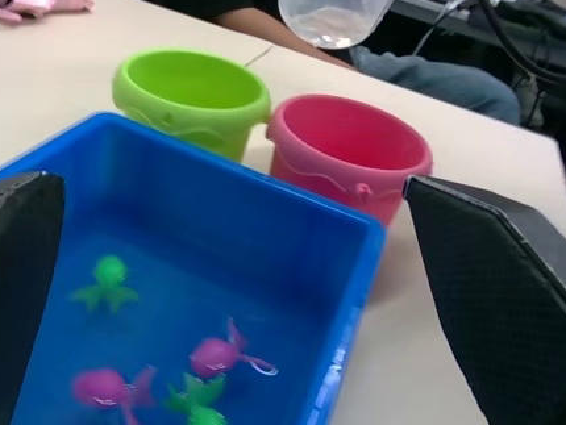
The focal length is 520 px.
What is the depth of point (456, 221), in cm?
8.3
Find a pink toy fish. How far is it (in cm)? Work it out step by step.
Pixel: (100, 388)
Edge pixels: (76, 399), (151, 406)
Apparent size = √((151 - 76)² + (406 - 399)²) = 75 px
Physical size ≈ 3.4 cm
Depth = focal length · physical size / apparent size = 520 · 3.4 / 75 = 23.6 cm
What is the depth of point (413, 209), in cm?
10.0
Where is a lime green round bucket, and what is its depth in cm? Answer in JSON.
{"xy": [200, 96], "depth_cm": 44.3}
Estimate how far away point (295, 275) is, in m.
0.321
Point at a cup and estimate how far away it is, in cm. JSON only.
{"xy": [358, 136], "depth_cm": 40.6}
